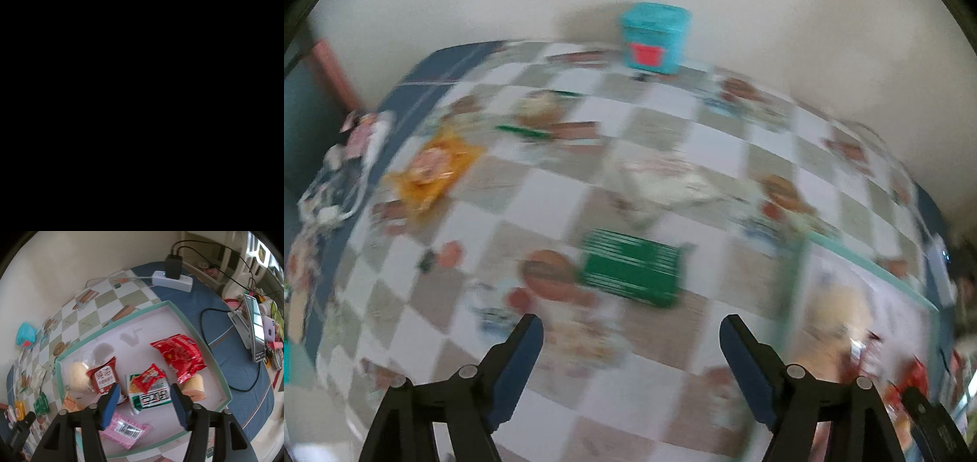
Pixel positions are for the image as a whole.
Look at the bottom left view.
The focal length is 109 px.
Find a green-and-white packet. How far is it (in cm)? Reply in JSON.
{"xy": [150, 396], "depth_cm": 15.1}
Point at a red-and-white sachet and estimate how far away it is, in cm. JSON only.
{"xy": [103, 376], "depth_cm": 17.0}
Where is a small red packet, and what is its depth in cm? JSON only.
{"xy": [150, 376], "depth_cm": 15.1}
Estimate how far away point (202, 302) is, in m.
0.232
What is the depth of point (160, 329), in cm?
21.6
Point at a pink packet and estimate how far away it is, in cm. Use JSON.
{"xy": [124, 428], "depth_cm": 12.8}
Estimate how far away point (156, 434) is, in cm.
15.3
